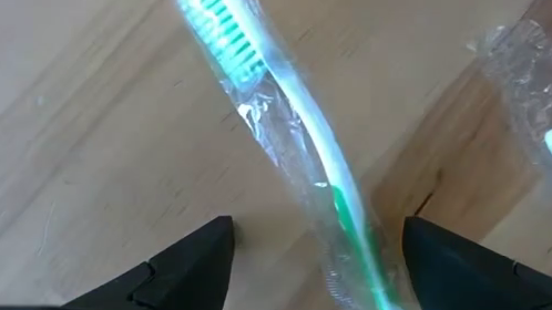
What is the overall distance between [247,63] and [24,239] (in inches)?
3.04

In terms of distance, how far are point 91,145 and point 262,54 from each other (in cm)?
5.2

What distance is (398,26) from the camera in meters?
0.104

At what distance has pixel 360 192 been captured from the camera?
0.104m

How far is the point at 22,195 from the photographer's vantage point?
9.7cm

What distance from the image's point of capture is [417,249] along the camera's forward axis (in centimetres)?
9.2

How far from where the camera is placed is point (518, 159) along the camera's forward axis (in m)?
0.107

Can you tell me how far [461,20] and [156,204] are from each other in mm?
102

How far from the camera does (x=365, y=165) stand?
0.104 m

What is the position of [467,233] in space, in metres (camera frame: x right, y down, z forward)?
(0.059, 0.024, 0.107)

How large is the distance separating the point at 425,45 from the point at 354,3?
2.4 centimetres

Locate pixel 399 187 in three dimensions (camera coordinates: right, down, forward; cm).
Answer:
(3.7, 1.0, 10.5)

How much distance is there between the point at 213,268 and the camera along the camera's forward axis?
0.280ft

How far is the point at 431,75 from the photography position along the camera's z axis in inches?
4.11

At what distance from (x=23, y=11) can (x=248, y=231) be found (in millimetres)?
83

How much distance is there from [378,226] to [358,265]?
0.013 metres

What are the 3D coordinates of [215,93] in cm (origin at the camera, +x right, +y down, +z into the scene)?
(-1.6, -1.7, 10.0)

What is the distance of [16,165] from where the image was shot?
96 millimetres
